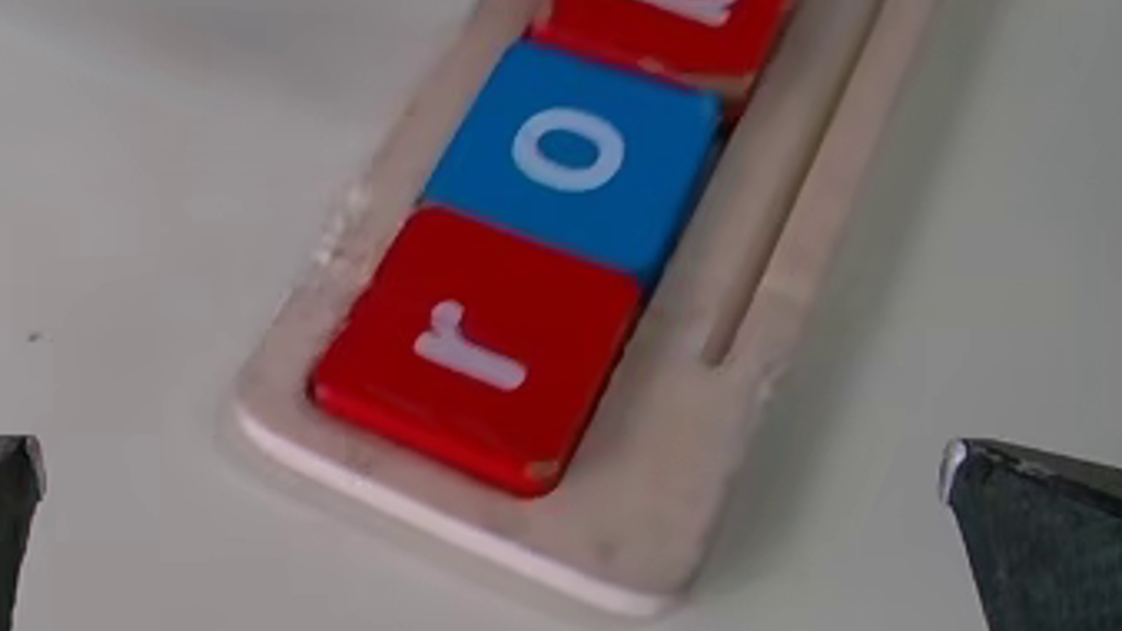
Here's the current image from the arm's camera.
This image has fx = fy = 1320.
How wide does the hand have to open to take the blue block @ (x=582, y=157)?
1: 0.6 inches 2: 1.3 inches
-> 2: 1.3 inches
teleop here, will the red block @ (x=479, y=347) fit between the pads at 3 inches open?
1: No 2: Yes
-> 2: Yes
What's the camera's distance to the blue block @ (x=582, y=157)?
1: 6.8 inches 2: 3.8 inches
-> 1: 6.8 inches
